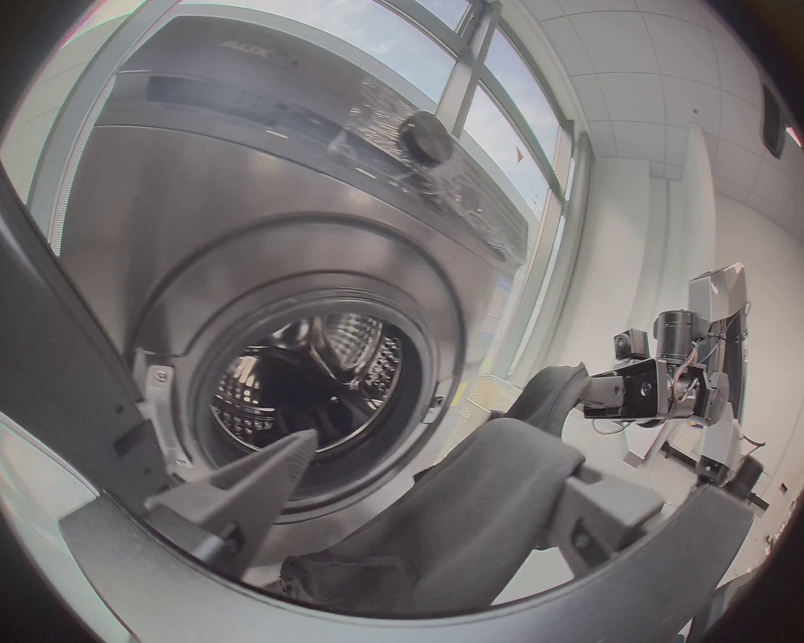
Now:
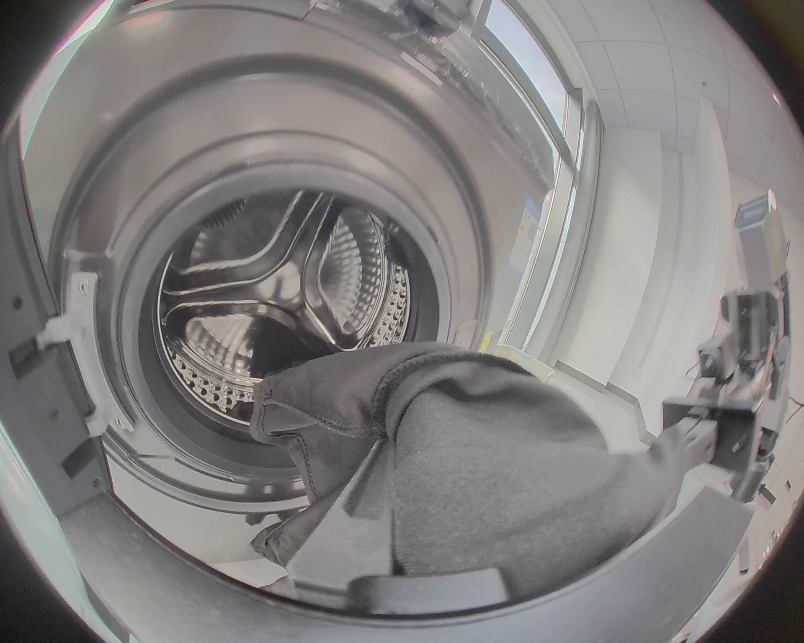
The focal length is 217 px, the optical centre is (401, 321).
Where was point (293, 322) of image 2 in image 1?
[299, 362]
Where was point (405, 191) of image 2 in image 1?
[399, 299]
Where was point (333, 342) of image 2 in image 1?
[333, 377]
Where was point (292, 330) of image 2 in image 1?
[298, 368]
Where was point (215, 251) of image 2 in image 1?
hidden
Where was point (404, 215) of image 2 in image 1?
[397, 318]
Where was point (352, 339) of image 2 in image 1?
[350, 374]
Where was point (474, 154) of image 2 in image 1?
[453, 260]
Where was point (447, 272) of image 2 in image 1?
[429, 348]
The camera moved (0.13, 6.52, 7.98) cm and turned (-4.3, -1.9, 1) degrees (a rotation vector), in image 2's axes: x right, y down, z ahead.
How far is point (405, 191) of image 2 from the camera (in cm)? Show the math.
Match in image 1: (399, 299)
Lens distortion: too large to triangulate
Depth by eye ≈ 16.5 cm
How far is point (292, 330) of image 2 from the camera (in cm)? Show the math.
Match in image 1: (298, 368)
Lens distortion: too large to triangulate
Depth by eye ≈ 43.6 cm
